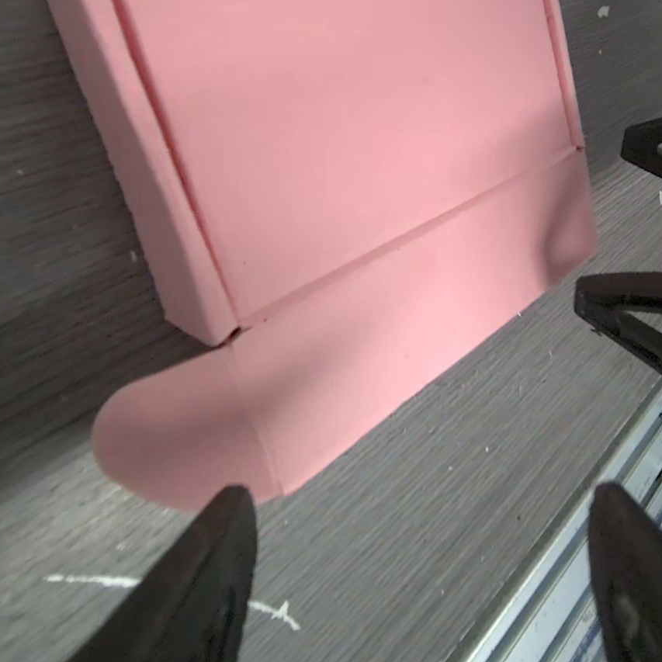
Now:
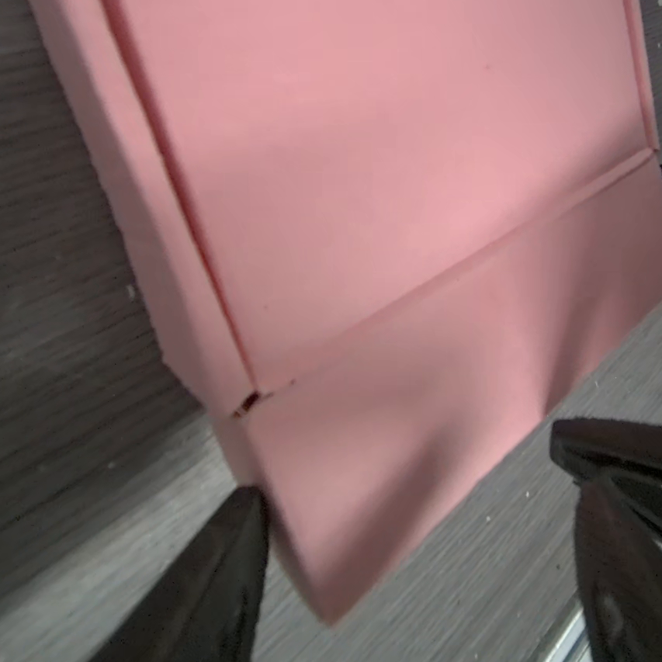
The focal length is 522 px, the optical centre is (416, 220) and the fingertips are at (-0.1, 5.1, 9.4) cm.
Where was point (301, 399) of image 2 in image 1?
[269, 324]
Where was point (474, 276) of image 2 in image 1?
[413, 247]
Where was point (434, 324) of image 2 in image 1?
[381, 281]
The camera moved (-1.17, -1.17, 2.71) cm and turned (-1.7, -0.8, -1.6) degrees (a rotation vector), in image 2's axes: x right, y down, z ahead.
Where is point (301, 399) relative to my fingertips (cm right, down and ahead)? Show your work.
Match in image 1: (269, 324)
Lens distortion: small
Corrected for the turn = (269, 324) rotated by (1.7, 0.8, 1.6) degrees = (275, 304)
Disparity in y = 304 - 399 = -95 px
Pixels from centre = 304 - 220 = 84 px
Depth = (focal length * move down - pixels from centre * move ahead) / disparity = (522 * (-1.17) - 84 * 2.71) / (-95) = (-610.74 - 227.64) / (-95) = -838.38 / (-95) = 8.8 cm
Right of the camera ≈ -2.0 cm
Down from the camera ≈ 2.8 cm
Offset = (right, down, depth) - fingertips = (-2.0, 2.8, 8.8) - (-0.1, 5.1, 9.4) = (-1.9, -2.3, -0.6) cm
Between the fingers? no
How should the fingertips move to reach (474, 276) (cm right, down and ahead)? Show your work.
Match in image 1: (413, 247)
Lens distortion: small
Corrected for the turn = (413, 247) rotated by (1.7, 0.8, 1.6) degrees = (420, 231)
Disparity in x = 420 - 474 = -54 px
Pixels from centre = 420 - 416 = 4 px
Depth = (focal length * move right - pixels from centre * move ahead) / disparity = (522 * (-1.17) - 4 * 2.71) / (-54) = (-610.74 - 10.84) / (-54) = -621.58 / (-54) = 11.5 cm
Right of the camera = (x - centre x) * depth / focal length = (474 - 416) * 11.5 / 522 = 1.3 cm
Down from the camera = (y - centre y) * depth / focal length = (276 - 220) * 11.5 / 522 = 1.2 cm
Offset = (right, down, depth) - fingertips = (1.3, 1.2, 11.5) - (-0.1, 5.1, 9.4) = (1.4, -3.9, 2.1) cm
Between the fingers? no
